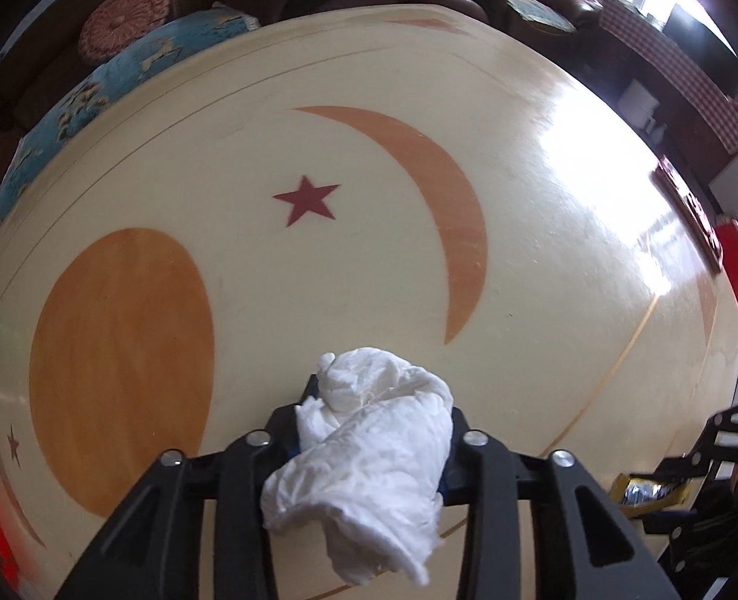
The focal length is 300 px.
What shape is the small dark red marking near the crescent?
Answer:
It is a five-pointed star.
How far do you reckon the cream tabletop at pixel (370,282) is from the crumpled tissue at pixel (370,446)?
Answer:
0.091 m.
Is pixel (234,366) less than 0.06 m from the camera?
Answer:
No.
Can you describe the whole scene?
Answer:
A black gripper holds a crumpled white tissue or cloth above a glossy cream surface decorated with orange and red shapes. A second dark gripper at the right edge is by a shiny gold and silver item. Dark furniture, a blue patterned fabric and a round pink cushion-like item are in the background.
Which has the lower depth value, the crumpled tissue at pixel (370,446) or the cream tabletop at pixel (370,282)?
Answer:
The crumpled tissue.
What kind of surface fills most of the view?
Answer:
It is a smooth, shiny, cream-coloured surface that looks like a tabletop.
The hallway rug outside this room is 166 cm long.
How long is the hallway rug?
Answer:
166 cm
